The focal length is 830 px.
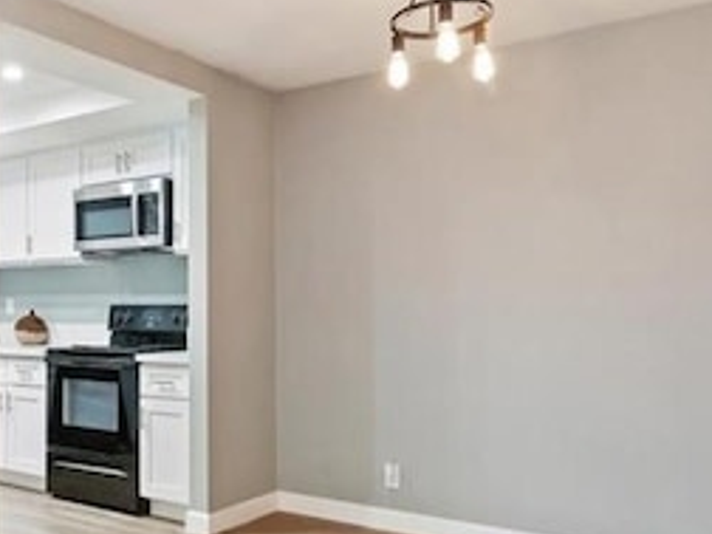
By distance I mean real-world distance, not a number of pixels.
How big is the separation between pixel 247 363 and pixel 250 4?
1.98 metres

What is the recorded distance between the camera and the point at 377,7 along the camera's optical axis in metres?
3.76

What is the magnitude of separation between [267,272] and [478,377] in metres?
1.34

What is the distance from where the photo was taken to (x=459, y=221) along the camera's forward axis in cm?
448

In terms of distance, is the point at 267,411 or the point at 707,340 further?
the point at 267,411

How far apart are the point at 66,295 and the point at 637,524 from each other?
3986 mm

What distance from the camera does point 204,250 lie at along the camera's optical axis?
4395 mm

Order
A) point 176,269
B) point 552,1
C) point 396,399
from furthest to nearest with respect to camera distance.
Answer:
point 176,269, point 396,399, point 552,1

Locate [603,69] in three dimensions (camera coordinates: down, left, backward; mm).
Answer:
(-879, -1059, -4193)

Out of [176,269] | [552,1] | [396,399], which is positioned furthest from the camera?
[176,269]

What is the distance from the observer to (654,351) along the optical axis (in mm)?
4034

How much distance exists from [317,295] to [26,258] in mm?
2267

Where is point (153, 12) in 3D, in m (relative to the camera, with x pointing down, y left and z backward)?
(-1.10, 0.90, -3.60)

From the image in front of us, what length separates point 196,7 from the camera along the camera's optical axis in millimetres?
3585

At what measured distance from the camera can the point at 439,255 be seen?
4.53 m

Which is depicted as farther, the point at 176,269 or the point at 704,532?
the point at 176,269

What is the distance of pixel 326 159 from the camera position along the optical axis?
4846 millimetres

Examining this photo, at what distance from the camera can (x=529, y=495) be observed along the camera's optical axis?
13.9 ft

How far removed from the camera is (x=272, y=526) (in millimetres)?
4488

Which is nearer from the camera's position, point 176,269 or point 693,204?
point 693,204

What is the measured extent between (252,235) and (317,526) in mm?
1673

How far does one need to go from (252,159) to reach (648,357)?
2.26 meters

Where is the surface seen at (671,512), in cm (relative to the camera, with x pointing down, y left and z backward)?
(109, -132, -395)
